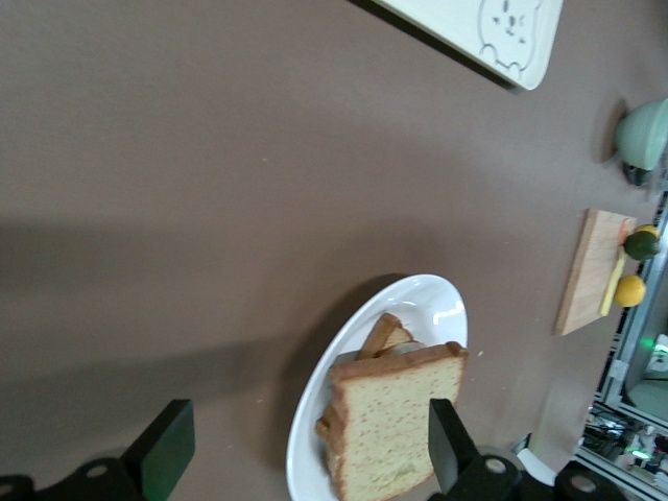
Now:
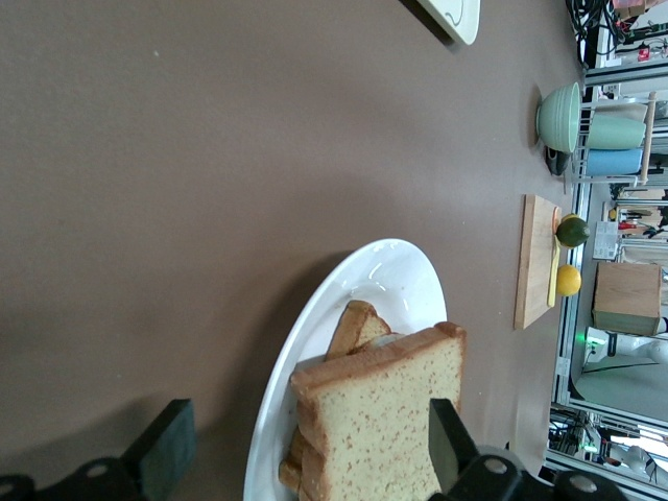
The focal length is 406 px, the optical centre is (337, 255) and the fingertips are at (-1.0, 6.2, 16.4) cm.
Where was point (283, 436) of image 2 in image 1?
[322, 402]
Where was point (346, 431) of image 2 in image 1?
[362, 410]
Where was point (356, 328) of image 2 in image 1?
[384, 335]
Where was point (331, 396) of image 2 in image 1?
[355, 386]
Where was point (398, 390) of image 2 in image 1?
[405, 389]
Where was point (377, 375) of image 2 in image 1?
[390, 376]
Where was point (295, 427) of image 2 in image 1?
[331, 398]
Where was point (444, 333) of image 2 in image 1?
[450, 351]
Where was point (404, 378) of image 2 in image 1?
[411, 381]
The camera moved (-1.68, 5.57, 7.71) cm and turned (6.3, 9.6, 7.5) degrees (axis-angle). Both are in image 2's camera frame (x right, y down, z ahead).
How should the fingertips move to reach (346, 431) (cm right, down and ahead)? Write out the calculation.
In image 1: (362, 410)
Lens distortion: small
Without the rotation = (362, 410) rotated by (-6.3, -9.6, -7.5) degrees = (318, 463)
Disparity in y = 463 - 431 = 32 px
Pixels from centre = 463 - 255 = 208 px
Depth = (focal length * move down - pixels from centre * move ahead) / disparity = (406 * 5.57 - 208 * 7.71) / 32 = (2261.42 - 1603.68) / 32 = 657.74 / 32 = 20.6 cm
Right of the camera = (x - centre x) * depth / focal length = (346 - 337) * 20.6 / 406 = 0.5 cm
Down from the camera = (y - centre y) * depth / focal length = (431 - 255) * 20.6 / 406 = 8.9 cm
From the fingertips = (right, down, depth) - fingertips = (0.5, 8.9, 20.6) - (-1.0, 6.2, 16.4) = (1.5, 2.7, 4.2) cm
Between the fingers? no
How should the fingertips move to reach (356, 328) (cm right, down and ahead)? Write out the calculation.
In image 1: (384, 335)
Lens distortion: small
Without the rotation = (384, 335) rotated by (-6.3, -9.6, -7.5) degrees = (329, 379)
Disparity in y = 379 - 328 = 51 px
Pixels from centre = 379 - 255 = 124 px
Depth = (focal length * move down - pixels from centre * move ahead) / disparity = (406 * 5.57 - 124 * 7.71) / 51 = (2261.42 - 956.04) / 51 = 1305.38 / 51 = 25.6 cm
Right of the camera = (x - centre x) * depth / focal length = (356 - 337) * 25.6 / 406 = 1.2 cm
Down from the camera = (y - centre y) * depth / focal length = (328 - 255) * 25.6 / 406 = 4.6 cm
From the fingertips = (right, down, depth) - fingertips = (1.2, 4.6, 25.6) - (-1.0, 6.2, 16.4) = (2.2, -1.6, 9.2) cm
Between the fingers? no
